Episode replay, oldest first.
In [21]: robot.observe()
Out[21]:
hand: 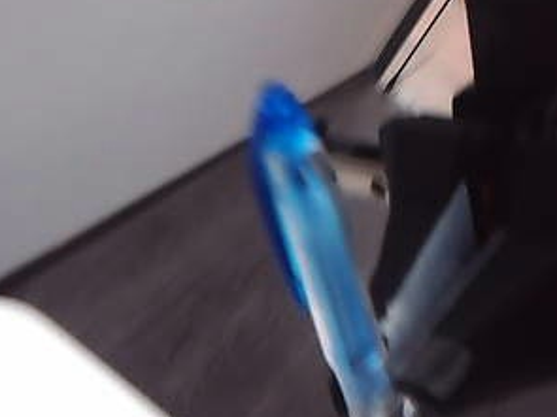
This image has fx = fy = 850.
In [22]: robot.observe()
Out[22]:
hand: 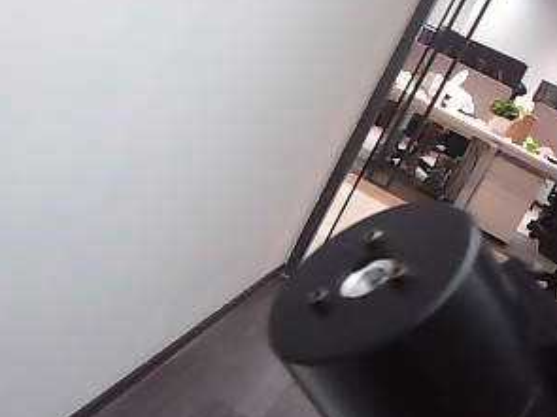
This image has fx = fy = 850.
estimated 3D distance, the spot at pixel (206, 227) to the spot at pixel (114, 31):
0.90 meters.
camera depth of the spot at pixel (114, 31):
1.21 meters.
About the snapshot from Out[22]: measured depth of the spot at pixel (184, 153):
1.67 meters.
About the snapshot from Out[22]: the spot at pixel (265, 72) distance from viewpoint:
1.85 meters.
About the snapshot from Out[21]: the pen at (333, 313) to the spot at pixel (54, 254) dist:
1.65 meters.
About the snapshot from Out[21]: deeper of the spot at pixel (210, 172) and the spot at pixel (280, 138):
The spot at pixel (210, 172).
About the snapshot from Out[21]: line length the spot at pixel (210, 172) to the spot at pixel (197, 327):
0.63 meters.
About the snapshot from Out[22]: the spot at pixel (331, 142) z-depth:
2.75 meters.
